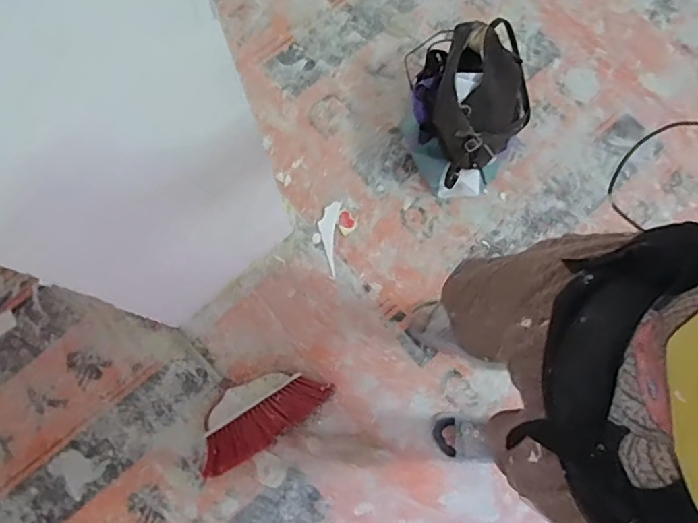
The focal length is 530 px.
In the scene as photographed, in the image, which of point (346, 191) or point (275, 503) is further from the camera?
point (346, 191)

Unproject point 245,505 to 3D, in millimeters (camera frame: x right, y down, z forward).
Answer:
(-249, 591, 1285)

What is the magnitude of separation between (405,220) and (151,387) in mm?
795

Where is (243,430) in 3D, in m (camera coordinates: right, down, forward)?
(-0.258, 0.411, 1.294)

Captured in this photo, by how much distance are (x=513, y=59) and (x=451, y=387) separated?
822 mm

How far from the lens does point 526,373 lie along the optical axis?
0.621 meters

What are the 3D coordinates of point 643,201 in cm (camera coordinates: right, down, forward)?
(81.7, -16.6, 147.5)

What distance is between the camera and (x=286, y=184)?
147.1 centimetres

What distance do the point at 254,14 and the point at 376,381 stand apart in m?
1.152

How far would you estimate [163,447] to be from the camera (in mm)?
1309

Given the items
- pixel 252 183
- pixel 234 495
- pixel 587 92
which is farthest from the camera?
pixel 587 92

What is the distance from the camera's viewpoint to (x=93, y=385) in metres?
1.356

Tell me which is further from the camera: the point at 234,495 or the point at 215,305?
the point at 215,305

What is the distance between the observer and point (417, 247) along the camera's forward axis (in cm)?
143.5

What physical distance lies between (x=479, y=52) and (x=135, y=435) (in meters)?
1.236

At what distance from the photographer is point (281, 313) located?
4.614ft

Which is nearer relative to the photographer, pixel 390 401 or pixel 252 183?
pixel 252 183

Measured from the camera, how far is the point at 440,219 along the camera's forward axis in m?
1.457

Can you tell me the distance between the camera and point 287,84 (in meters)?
1.576

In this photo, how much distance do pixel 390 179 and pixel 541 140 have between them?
458 mm

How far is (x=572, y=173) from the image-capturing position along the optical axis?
151.0 centimetres

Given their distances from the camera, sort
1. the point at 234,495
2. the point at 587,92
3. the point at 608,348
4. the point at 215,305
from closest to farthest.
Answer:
the point at 608,348
the point at 234,495
the point at 215,305
the point at 587,92

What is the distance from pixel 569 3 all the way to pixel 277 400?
1.484 meters
